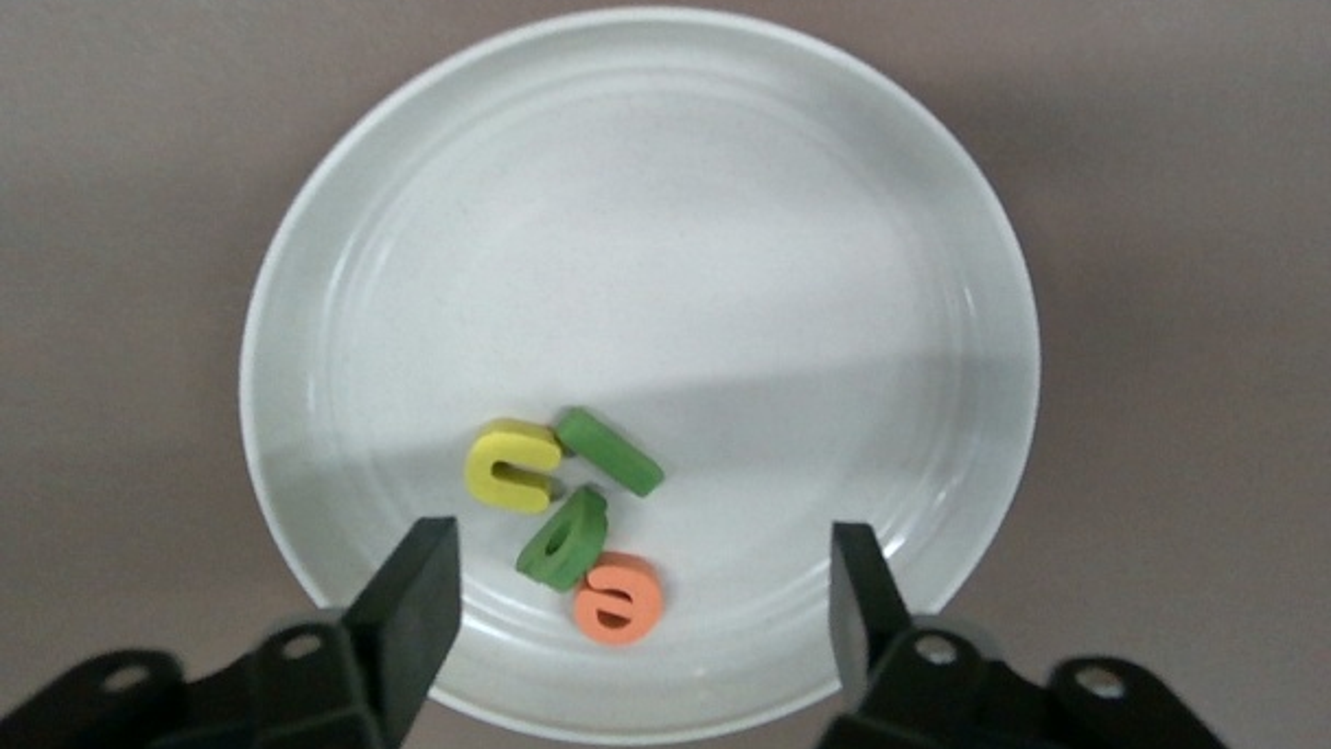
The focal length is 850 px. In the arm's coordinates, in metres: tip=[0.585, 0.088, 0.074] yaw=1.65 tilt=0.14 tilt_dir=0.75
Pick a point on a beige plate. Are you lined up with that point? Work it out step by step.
Beige plate: pixel (660, 160)
Going straight down, the gripper lands at: (641, 410)
Error right in the image ≈ 0.006 m
Error up in the image ≈ 0.069 m
Image right, in the arm's axes = (cos(yaw), sin(yaw)) = (cos(1.65), sin(1.65)) = (-0.079, 0.997)
Image up, in the arm's axes = (-sin(yaw), cos(yaw)) = (-0.997, -0.079)
Move = error right * image right + error up * image up = 0.006 * (-0.079, 0.997) + 0.069 * (-0.997, -0.079) = (-0.069, 0.001) m
New position = tip + move = (0.585, 0.088) + (-0.069, 0.001) = (0.516, 0.089) m
Distance to move = sqrt((-0.069)^2 + 0.001^2) = 0.069 m
Lined up (within 0.02 m)? 0.069 >= 0.02, so no
